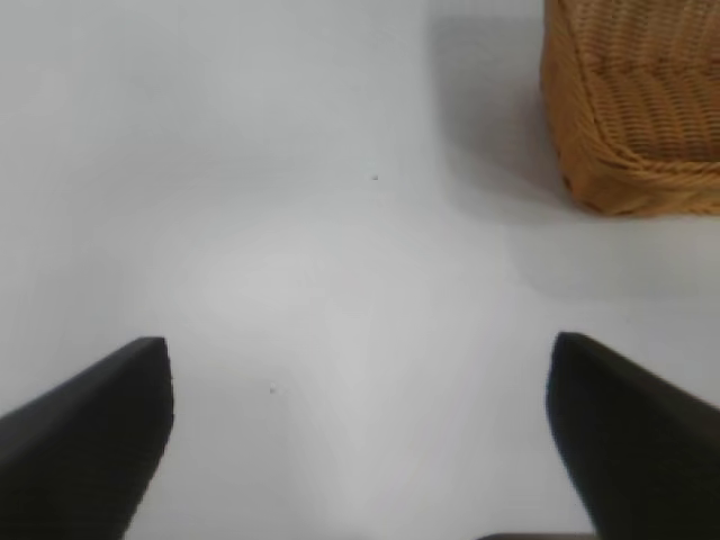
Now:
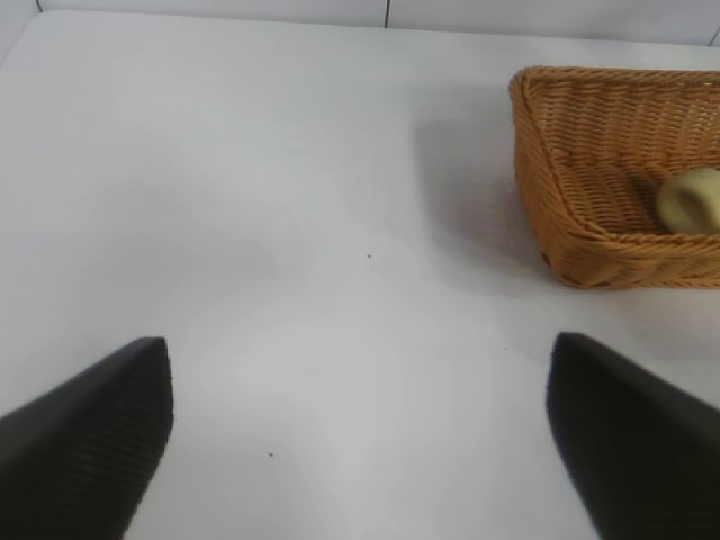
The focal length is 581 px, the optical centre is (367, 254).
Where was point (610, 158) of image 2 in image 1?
[647, 64]
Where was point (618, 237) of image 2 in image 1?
[653, 166]
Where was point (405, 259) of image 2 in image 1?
[413, 179]
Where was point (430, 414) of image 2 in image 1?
[434, 349]
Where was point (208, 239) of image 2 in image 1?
[199, 153]
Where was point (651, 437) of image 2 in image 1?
on the gripper
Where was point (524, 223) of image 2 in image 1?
[546, 139]
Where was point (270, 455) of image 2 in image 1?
[267, 389]
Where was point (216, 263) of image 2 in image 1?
[208, 181]
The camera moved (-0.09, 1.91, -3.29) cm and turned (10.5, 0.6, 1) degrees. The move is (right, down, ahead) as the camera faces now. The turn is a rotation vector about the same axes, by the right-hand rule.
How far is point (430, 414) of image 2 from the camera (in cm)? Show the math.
Match in image 1: (434, 349)
Lens distortion: small
With the camera's turn undone = (434, 349) rotated by (-10.5, -0.6, -1) degrees = (434, 462)
Disparity in y = 462 - 414 = 48 px
Pixels from centre = 462 - 254 = 208 px
Depth = (focal length * move down - pixels from centre * move ahead) / disparity = (581 * 1.91 - 208 * (-3.29)) / 48 = (1109.71 - (-684.32)) / 48 = 1794.03 / 48 = 37.4 cm
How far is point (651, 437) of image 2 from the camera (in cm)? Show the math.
Match in image 1: it moves with the camera, so can't triangulate
Depth by eye ~ 8.7 cm
